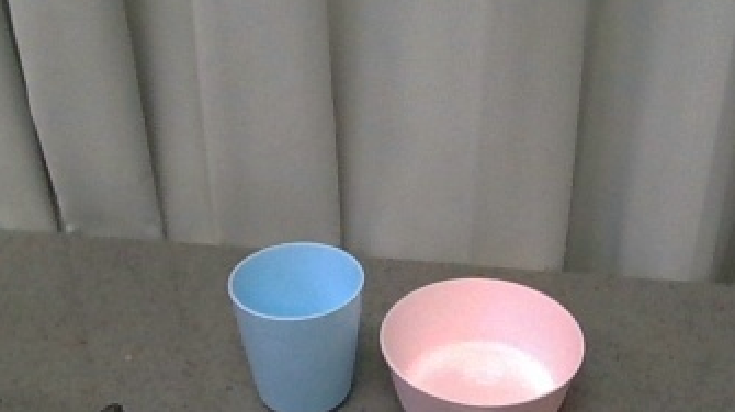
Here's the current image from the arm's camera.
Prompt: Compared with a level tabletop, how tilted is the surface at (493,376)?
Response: roughly 5 deg

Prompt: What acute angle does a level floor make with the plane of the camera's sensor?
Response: roughly 61 deg

